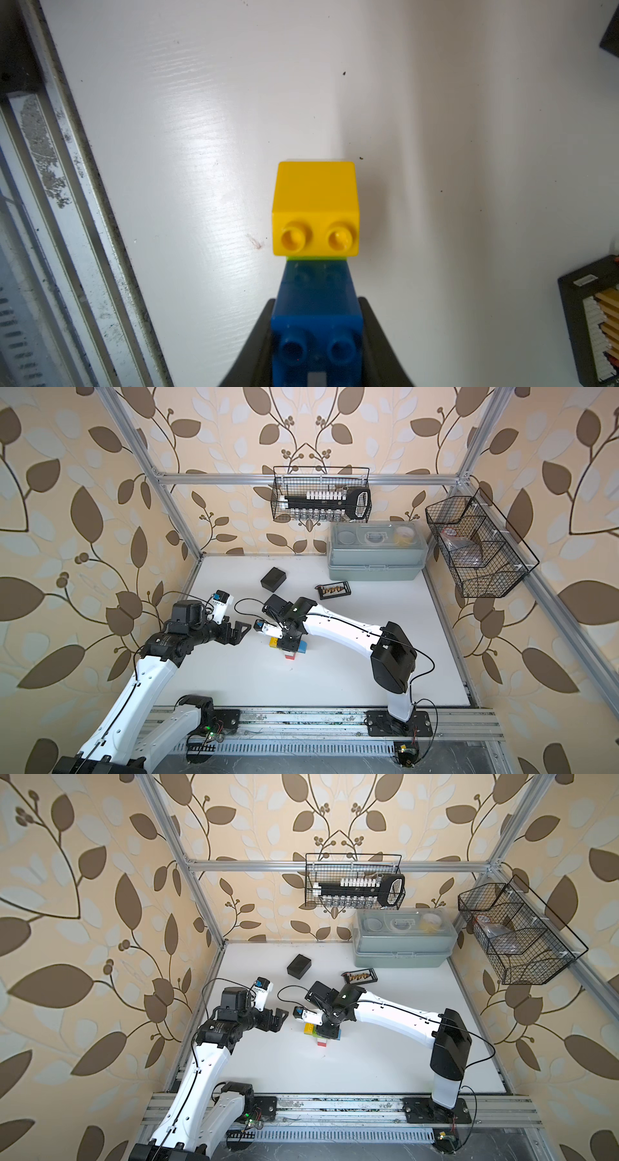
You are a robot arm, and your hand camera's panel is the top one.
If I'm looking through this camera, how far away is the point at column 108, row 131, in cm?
roughly 17.6 centimetres
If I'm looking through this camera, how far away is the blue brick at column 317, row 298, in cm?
roughly 7.8 centimetres
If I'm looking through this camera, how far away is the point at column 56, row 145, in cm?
roughly 17.8 centimetres
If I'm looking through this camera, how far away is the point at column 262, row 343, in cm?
roughly 7.0 centimetres
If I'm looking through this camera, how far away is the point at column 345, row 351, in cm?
roughly 7.1 centimetres
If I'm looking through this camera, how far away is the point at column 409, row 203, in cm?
roughly 20.7 centimetres
